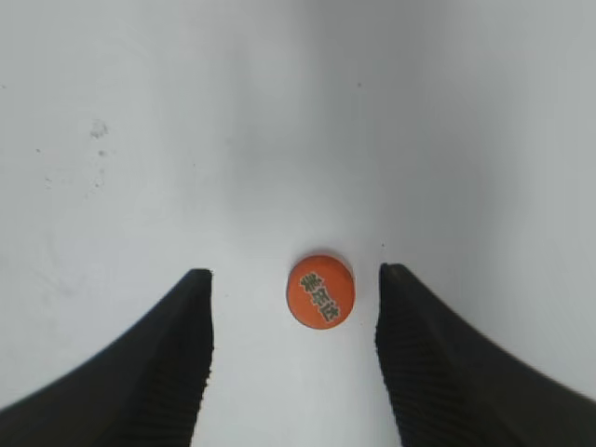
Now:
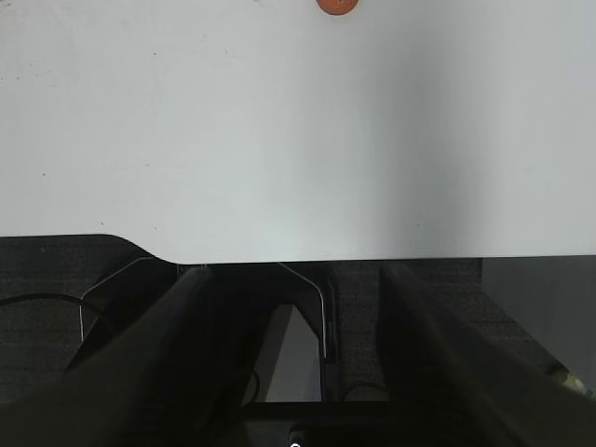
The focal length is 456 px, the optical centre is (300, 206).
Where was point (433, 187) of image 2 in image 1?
out of view
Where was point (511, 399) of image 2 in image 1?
on the gripper
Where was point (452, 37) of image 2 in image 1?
[505, 338]
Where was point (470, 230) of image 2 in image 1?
out of view
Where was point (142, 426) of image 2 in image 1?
on the gripper
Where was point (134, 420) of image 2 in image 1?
on the gripper
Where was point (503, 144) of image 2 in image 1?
out of view
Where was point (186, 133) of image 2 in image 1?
out of view
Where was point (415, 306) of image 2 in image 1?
on the gripper
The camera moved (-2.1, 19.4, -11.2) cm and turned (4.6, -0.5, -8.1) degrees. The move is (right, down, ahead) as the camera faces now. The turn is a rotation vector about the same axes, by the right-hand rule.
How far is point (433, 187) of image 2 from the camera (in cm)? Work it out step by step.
Same point in image 1: out of view, so can't triangulate
Depth by eye ≈ 31.3 cm
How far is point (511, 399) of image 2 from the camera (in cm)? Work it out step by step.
Same point in image 1: it moves with the camera, so can't triangulate
Depth by eye ≈ 6.5 cm
